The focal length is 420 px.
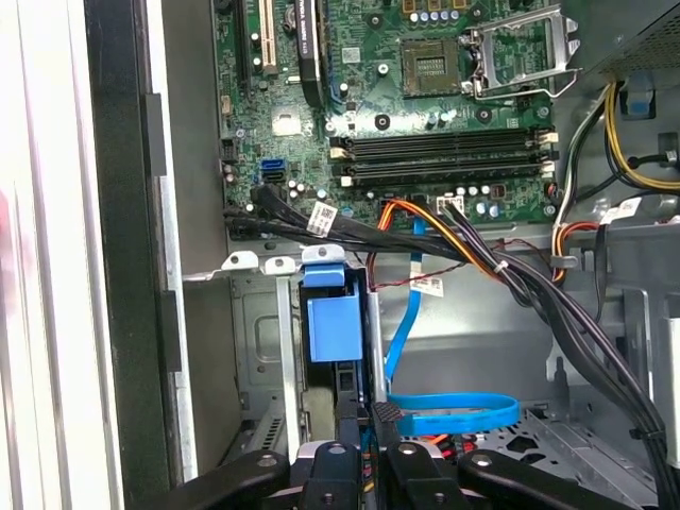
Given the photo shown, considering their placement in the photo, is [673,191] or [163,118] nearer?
[163,118]

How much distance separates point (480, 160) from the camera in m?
0.304

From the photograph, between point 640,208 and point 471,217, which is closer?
point 640,208

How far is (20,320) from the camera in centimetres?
33.8

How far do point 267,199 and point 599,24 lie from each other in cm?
23.4

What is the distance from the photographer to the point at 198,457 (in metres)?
0.169

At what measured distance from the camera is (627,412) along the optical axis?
0.661ft

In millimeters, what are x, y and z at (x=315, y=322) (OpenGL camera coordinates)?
(-9, -26, -173)

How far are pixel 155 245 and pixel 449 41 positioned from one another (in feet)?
0.861

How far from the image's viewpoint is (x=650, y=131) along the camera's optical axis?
12.55 inches

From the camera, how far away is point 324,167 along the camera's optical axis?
31.3cm

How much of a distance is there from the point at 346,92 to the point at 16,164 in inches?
10.68

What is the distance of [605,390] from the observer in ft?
0.671

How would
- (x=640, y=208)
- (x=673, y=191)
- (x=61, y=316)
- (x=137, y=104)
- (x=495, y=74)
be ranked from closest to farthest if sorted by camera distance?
(x=137, y=104) < (x=640, y=208) < (x=673, y=191) < (x=495, y=74) < (x=61, y=316)

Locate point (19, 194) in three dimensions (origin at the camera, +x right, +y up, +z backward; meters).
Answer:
(-0.257, 0.052, -0.337)

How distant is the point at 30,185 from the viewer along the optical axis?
0.337 metres

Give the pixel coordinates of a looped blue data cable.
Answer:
(447, 409)

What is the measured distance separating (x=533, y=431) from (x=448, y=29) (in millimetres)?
299
